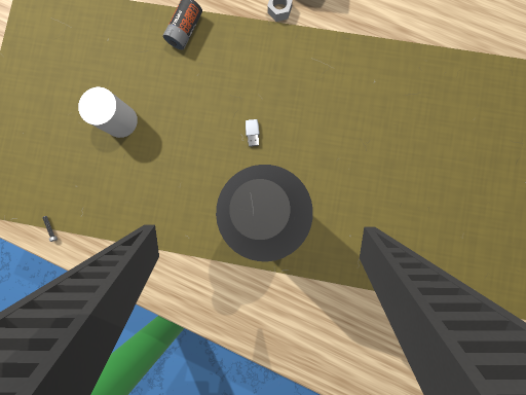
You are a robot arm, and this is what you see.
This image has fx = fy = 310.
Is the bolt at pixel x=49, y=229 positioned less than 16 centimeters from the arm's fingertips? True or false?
False
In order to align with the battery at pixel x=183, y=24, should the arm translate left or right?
Going by the photo, left.
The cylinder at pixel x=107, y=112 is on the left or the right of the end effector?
My answer: left.
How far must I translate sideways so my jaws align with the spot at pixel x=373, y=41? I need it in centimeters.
From here, 13 centimeters right.
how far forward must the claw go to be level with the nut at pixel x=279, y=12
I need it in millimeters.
I'd say 315 millimeters.
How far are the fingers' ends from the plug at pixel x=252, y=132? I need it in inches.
Around 10 inches to the plug at pixel x=252, y=132.
